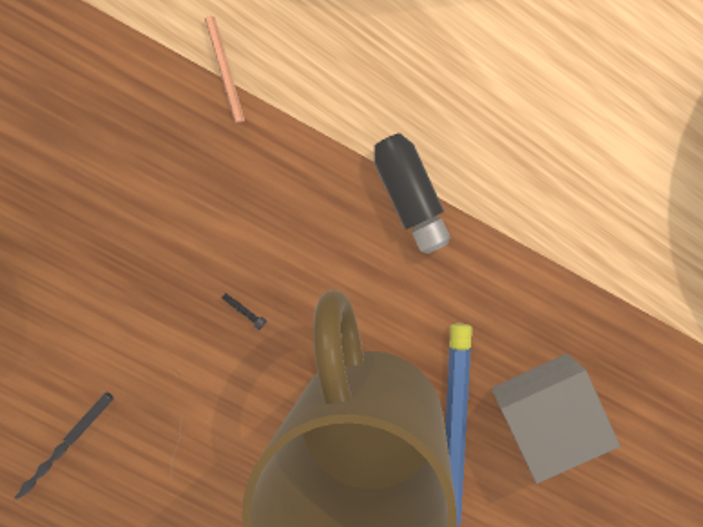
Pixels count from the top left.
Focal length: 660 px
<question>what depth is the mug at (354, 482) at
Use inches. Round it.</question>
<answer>Approx. 13 in.</answer>
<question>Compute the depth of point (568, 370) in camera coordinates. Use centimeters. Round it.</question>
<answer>Approx. 29 cm.</answer>
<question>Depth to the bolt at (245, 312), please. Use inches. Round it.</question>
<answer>Approx. 13 in.</answer>
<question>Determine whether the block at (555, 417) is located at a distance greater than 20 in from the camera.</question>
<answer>No.</answer>
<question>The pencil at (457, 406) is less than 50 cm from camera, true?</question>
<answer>Yes.</answer>
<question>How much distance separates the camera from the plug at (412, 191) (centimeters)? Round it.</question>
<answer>Approx. 29 cm.</answer>
